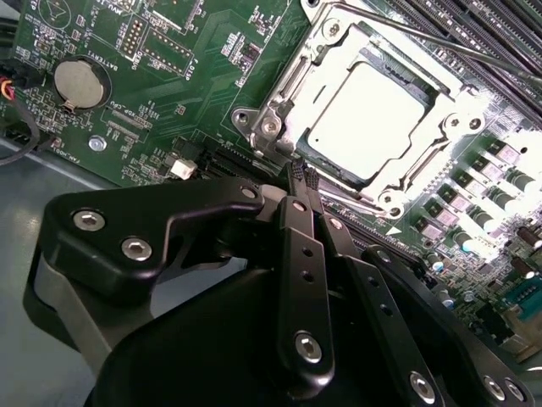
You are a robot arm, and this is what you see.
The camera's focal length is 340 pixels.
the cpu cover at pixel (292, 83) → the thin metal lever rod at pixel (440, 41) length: 6.4 centimetres
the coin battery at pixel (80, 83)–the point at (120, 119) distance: 2.1 centimetres
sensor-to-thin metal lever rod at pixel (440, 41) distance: 13.7 centimetres
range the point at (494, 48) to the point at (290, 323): 14.6 centimetres
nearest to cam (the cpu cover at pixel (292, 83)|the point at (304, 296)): the point at (304, 296)
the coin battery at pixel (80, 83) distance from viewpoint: 14.0 centimetres
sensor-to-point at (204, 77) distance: 14.6 centimetres
